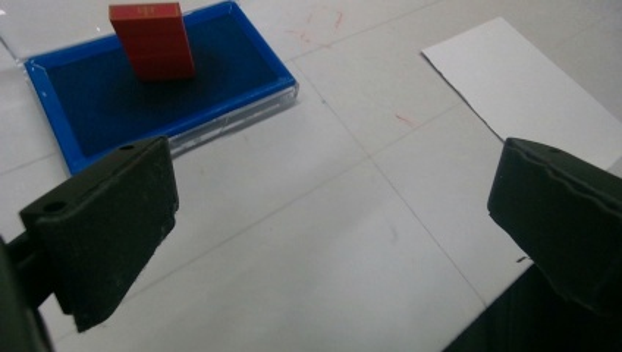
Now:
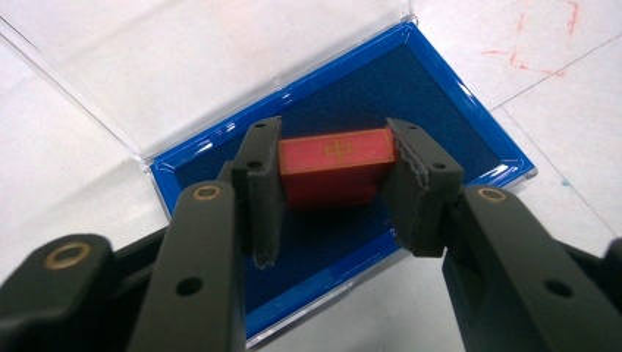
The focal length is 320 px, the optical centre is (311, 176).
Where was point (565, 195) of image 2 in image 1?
[322, 108]
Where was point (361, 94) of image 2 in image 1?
[196, 38]
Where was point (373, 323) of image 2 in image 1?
[191, 175]
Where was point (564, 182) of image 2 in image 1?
[323, 101]
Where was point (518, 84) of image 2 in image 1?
[304, 49]
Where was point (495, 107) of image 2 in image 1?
[287, 60]
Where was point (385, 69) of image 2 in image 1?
[214, 26]
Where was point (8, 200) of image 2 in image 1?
out of view
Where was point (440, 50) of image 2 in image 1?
[259, 27]
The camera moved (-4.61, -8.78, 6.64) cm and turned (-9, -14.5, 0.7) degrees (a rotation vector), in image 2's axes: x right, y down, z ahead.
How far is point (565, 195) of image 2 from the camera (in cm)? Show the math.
Same point in image 1: (322, 108)
Lens distortion: small
Corrected for the turn = (322, 108) rotated by (9, 14.5, -0.7) degrees = (407, 48)
Parallax in x = 407 - 565 = -158 px
Pixels from centre = 407 - 311 = 96 px
Depth = (focal length * move right - pixels from centre * move ahead) / parallax = (320 * (-4.61) - 96 * 6.64) / (-158) = (-1475.2 - 637.44) / (-158) = -2112.64 / (-158) = 13.4 cm
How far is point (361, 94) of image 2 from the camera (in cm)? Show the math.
Same point in image 1: (196, 38)
Lens distortion: small
Corrected for the turn = (196, 38) rotated by (9, 14.5, -0.7) degrees = (274, -15)
Parallax in y = -15 - 94 = -109 px
Pixels from centre = -15 - 176 = -191 px
Depth = (focal length * move down - pixels from centre * move ahead) / parallax = (320 * (-8.78) - (-191) * 6.64) / (-109) = (-2809.6 - (-1268.24)) / (-109) = -1541.36 / (-109) = 14.1 cm
